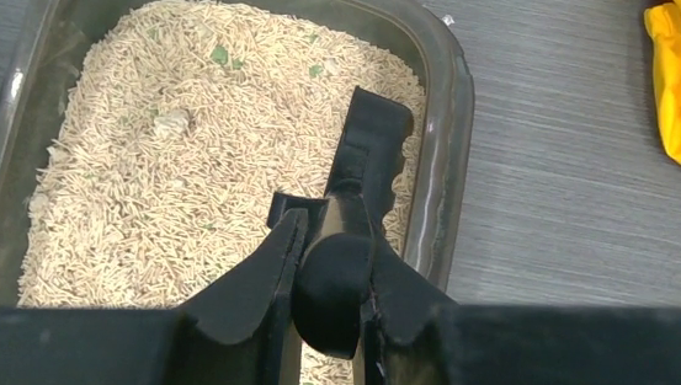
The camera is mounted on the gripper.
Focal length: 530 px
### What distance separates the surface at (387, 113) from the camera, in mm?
about 202 mm

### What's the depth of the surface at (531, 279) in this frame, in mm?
about 355 mm

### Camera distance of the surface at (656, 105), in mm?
about 350 mm

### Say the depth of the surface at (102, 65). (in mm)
about 340 mm

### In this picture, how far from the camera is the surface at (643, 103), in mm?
about 366 mm

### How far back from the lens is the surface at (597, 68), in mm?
about 368 mm

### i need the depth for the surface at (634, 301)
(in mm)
about 354 mm

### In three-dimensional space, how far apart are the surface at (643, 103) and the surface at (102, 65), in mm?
about 367 mm

